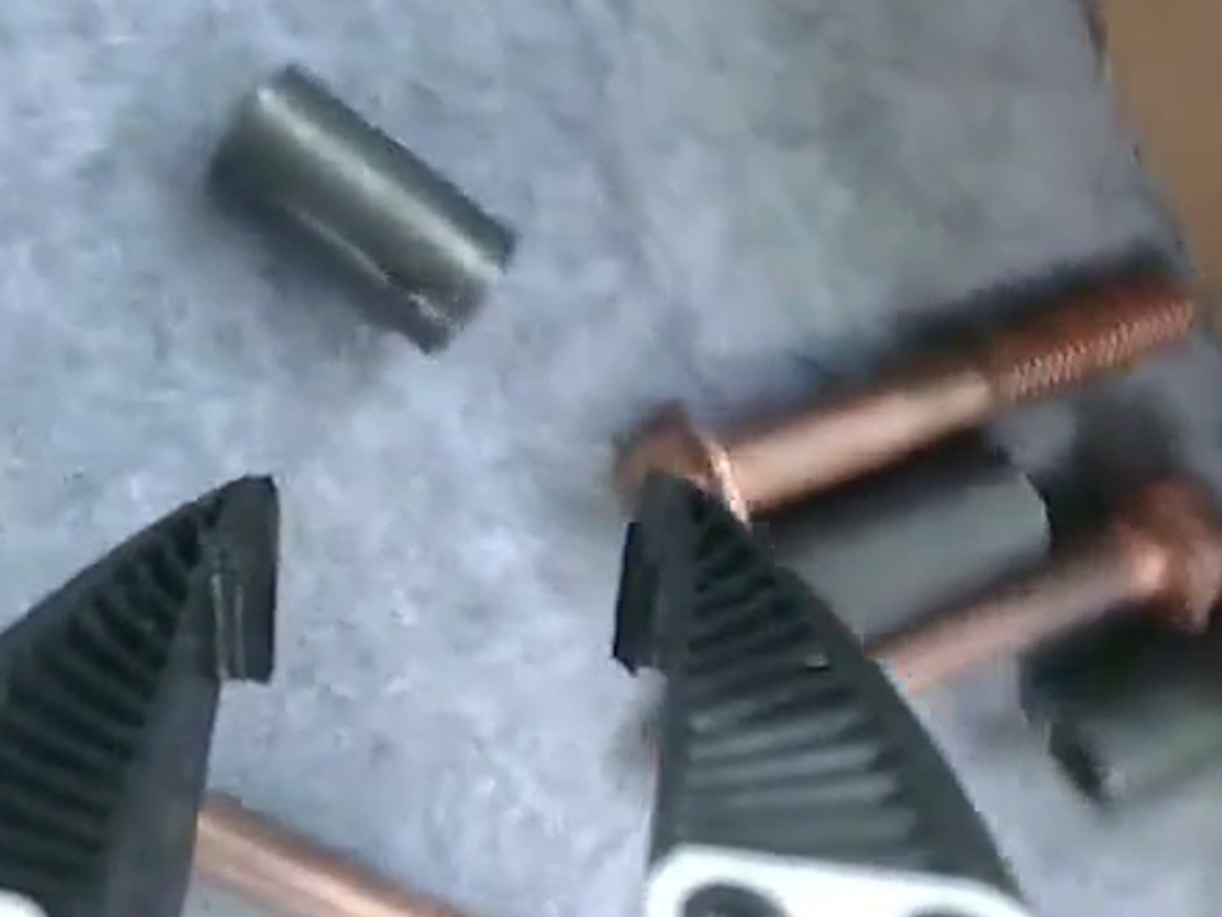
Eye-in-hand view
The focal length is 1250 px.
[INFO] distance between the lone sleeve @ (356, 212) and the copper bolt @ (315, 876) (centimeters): 9
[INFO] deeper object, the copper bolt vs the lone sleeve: copper bolt
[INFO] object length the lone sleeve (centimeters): 3
